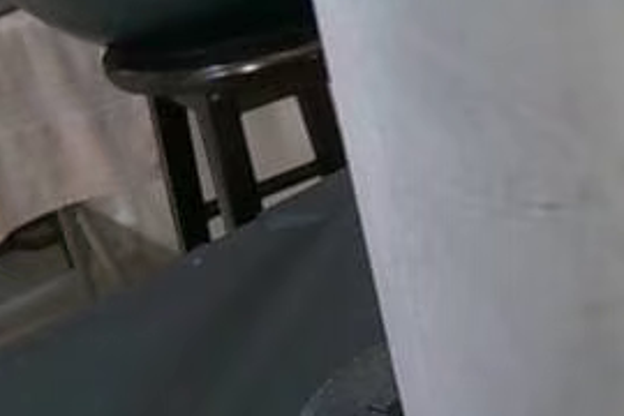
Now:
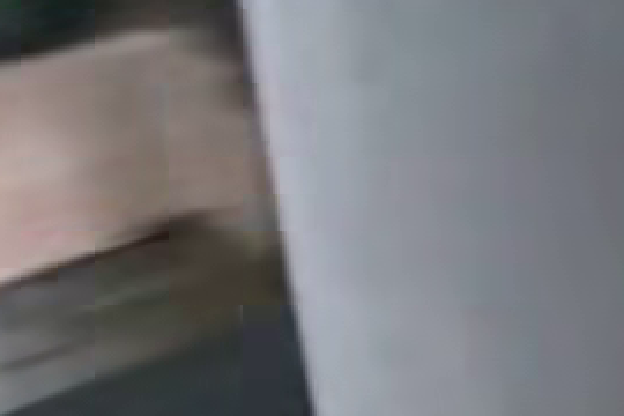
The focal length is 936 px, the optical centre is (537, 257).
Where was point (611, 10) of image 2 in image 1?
out of view
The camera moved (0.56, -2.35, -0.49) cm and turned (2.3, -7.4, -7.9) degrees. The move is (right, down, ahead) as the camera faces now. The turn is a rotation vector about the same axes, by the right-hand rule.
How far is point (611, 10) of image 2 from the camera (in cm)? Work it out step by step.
In image 1: out of view, so can't triangulate
Estimated depth ≈ 4.2 cm
